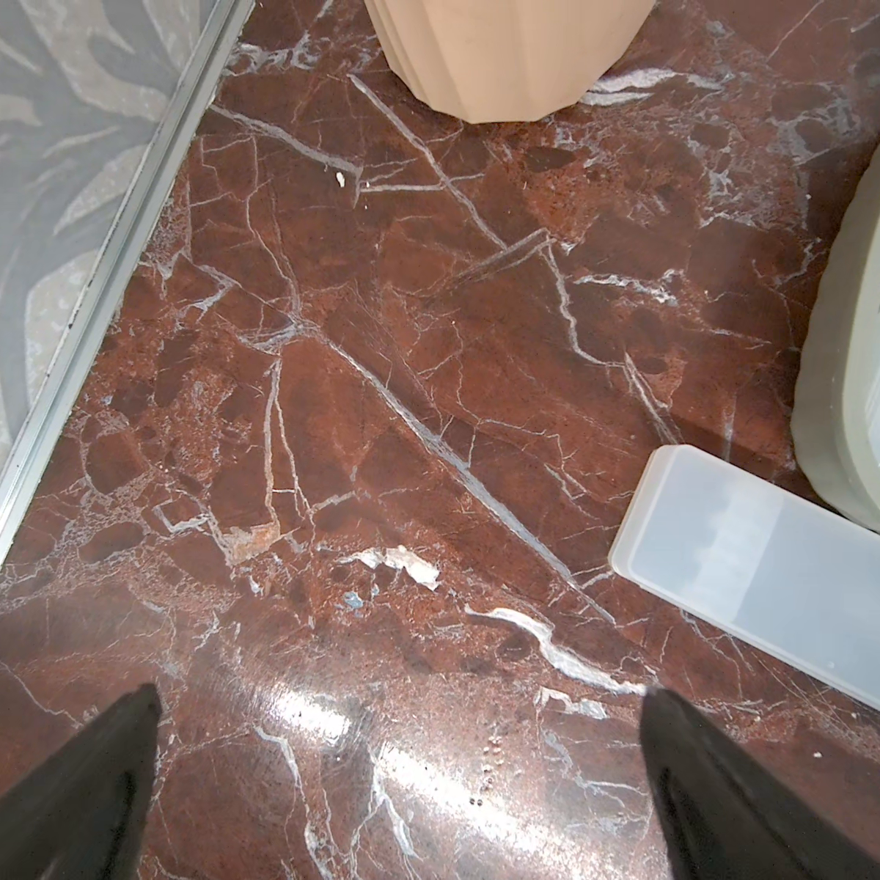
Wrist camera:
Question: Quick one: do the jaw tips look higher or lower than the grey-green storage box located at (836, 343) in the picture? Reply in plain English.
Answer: The jaw tips are lower in the picture.

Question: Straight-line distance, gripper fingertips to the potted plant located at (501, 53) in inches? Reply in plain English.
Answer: My estimate: 10.1 in.

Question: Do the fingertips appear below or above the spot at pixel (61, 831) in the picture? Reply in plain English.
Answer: The fingertips appear above the spot at pixel (61, 831) in the picture.

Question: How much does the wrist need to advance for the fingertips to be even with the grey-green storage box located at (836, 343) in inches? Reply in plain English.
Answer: 5.8 in along the approach axis.

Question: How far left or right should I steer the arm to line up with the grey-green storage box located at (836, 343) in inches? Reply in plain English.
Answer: 7.6 in right to line up with the grey-green storage box located at (836, 343).

